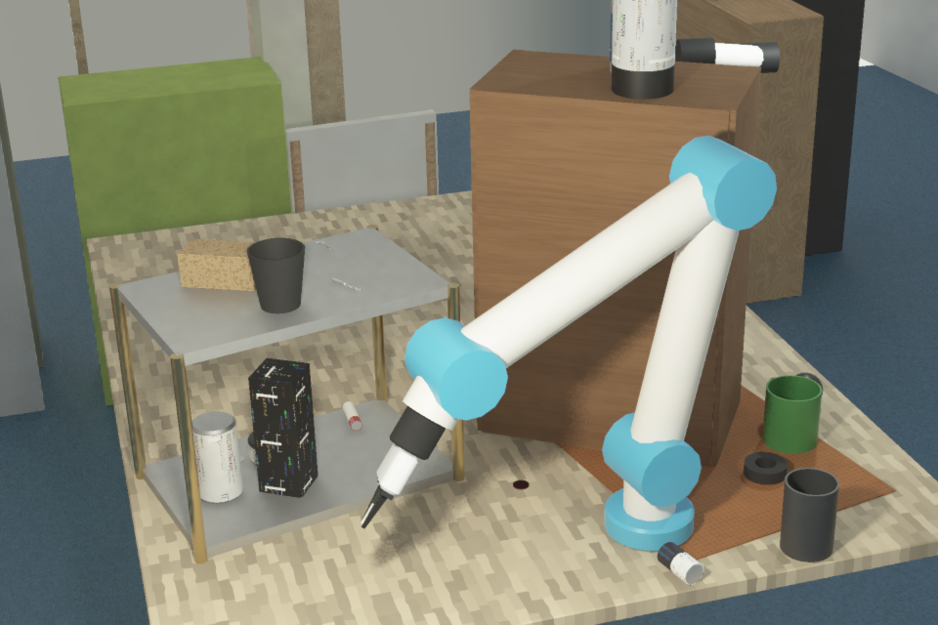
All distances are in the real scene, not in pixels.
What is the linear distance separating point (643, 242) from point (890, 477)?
631mm

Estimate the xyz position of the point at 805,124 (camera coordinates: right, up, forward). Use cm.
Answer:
(105.7, 59.1, 475.4)

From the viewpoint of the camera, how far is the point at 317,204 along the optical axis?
4148 mm

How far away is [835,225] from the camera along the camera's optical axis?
17.370ft

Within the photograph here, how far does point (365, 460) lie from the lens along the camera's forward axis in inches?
90.97

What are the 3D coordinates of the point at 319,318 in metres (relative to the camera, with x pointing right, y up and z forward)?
(-0.203, -0.009, 2.064)

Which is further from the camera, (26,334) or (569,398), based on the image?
(26,334)

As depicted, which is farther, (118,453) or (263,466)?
(118,453)

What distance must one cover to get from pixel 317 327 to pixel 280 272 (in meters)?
0.090

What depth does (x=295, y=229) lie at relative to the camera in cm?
319.6

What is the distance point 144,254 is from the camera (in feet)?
10.158

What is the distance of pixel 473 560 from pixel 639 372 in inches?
15.56

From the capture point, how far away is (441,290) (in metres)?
2.146

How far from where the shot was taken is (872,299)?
16.361 feet

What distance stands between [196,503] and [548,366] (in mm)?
582

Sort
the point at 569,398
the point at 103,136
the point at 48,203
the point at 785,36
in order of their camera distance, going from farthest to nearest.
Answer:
1. the point at 48,203
2. the point at 785,36
3. the point at 103,136
4. the point at 569,398

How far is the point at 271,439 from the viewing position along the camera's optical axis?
218.8 centimetres
